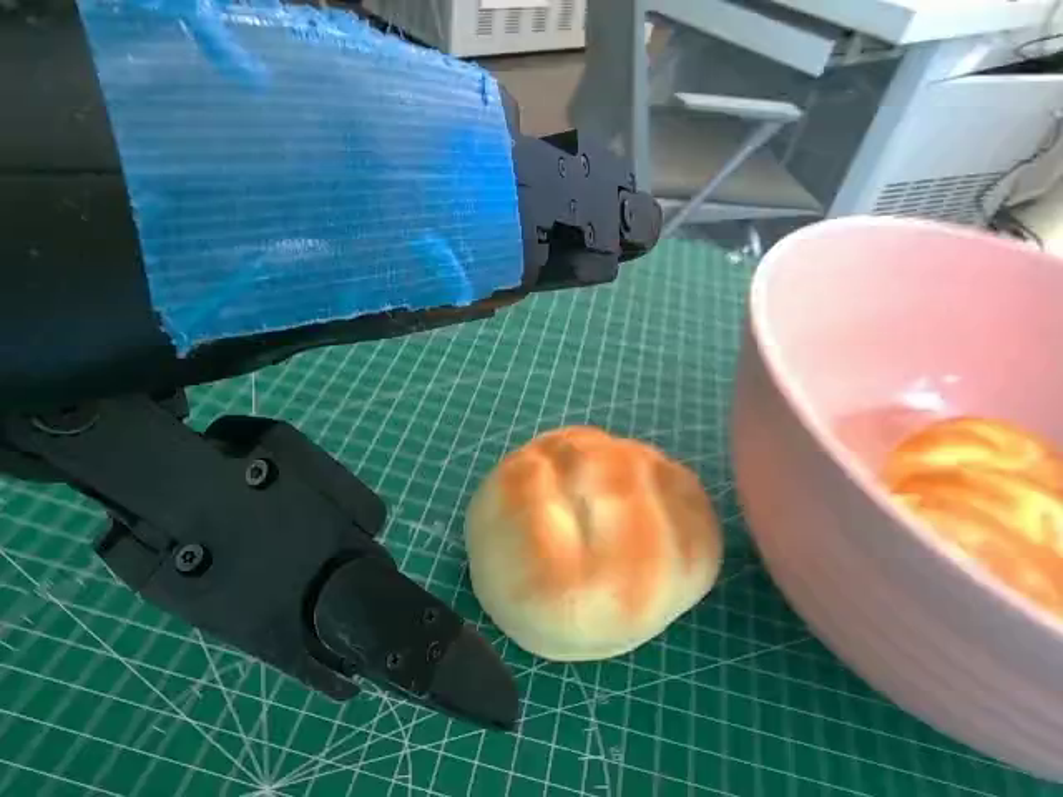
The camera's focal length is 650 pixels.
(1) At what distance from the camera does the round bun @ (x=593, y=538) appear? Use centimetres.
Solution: around 17.6 centimetres
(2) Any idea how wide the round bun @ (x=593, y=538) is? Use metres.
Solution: around 0.078 metres
